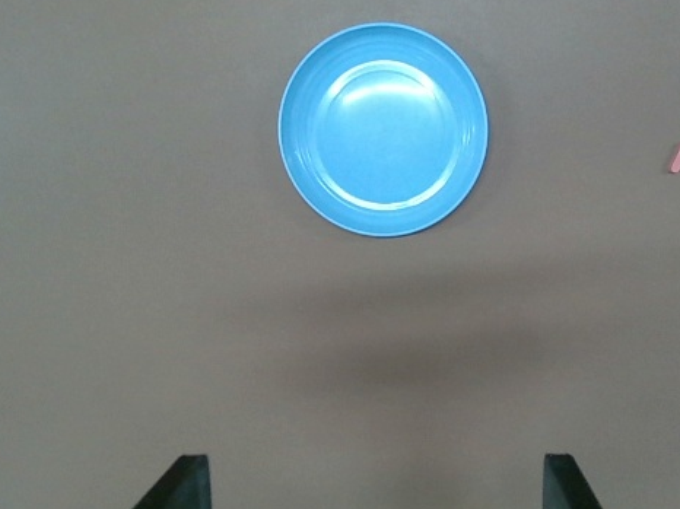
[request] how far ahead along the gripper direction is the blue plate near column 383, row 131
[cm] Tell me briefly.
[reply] Around 40.1 cm to go.
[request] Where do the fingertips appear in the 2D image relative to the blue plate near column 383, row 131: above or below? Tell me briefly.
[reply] The fingertips appear below the blue plate near column 383, row 131 in the 2D image.
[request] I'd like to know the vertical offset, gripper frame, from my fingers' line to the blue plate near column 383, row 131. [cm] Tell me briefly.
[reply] Target offset 14.5 cm up.
